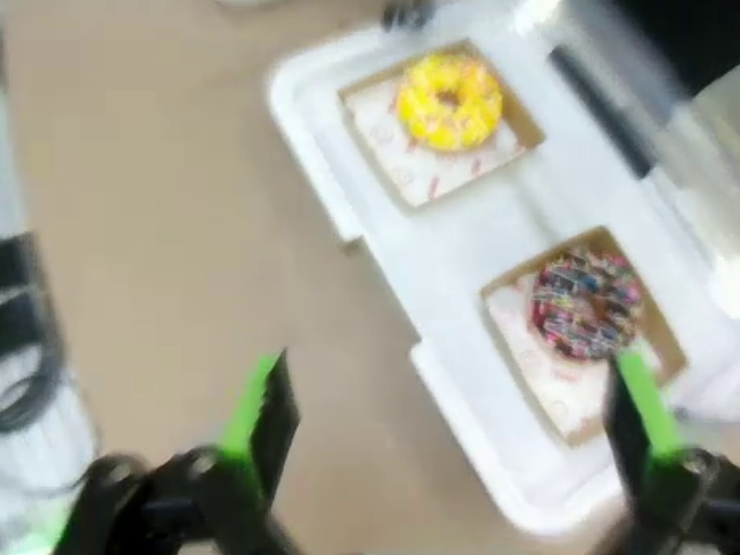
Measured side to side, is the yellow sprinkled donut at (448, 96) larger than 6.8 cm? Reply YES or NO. YES.
